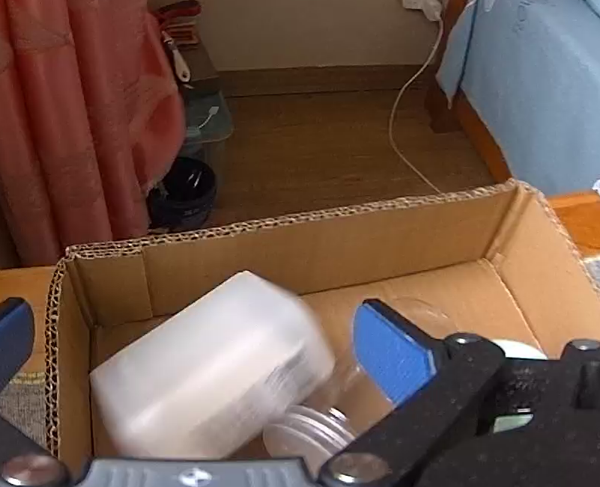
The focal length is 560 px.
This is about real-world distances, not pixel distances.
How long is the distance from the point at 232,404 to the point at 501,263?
198 millimetres

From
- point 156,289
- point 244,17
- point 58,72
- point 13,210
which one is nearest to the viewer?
point 156,289

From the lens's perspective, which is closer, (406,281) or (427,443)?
(427,443)

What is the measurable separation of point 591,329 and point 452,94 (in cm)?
101.3

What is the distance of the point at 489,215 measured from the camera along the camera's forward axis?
30.5 centimetres

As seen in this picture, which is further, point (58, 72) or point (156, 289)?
point (58, 72)

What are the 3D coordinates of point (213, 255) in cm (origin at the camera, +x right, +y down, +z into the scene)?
(-4.0, 0.6, 25.8)

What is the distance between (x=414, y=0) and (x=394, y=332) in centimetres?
127.6

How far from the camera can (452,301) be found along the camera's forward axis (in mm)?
315

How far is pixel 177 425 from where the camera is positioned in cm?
19.8

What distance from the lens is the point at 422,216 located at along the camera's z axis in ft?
0.931

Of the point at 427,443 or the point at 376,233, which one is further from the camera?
the point at 376,233

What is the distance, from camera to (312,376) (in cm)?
22.7

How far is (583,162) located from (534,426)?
0.884 meters

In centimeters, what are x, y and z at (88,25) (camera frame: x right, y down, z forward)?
(-22.3, -23.4, 53.7)

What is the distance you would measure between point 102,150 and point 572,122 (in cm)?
73.6

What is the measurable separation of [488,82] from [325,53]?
1.422 feet

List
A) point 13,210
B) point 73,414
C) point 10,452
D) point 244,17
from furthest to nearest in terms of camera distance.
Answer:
point 244,17 → point 13,210 → point 73,414 → point 10,452

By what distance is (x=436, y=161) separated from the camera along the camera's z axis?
1248 millimetres

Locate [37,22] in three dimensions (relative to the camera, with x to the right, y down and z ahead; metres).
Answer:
(-0.231, -0.198, 0.433)

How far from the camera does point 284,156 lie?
3.986ft

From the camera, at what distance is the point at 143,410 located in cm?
20.1

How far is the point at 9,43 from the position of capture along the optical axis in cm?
44.0
